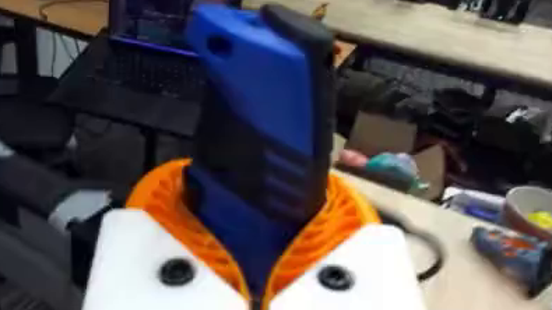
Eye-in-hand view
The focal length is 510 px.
[request] Please tell me the depth of point (438, 66) as seen from the camera.
[reply] about 1.94 meters
[request] Let me know the depth of point (480, 179).
[reply] about 2.31 meters
[request] Please determine how far apart point (457, 192) and point (323, 115) are.
[reply] about 1.09 meters
[request] i need the depth for point (502, 127)
[reply] about 2.46 meters
[request] If I drew a straight line from point (38, 189) to point (480, 179), how long would it be?
[reply] about 2.18 meters
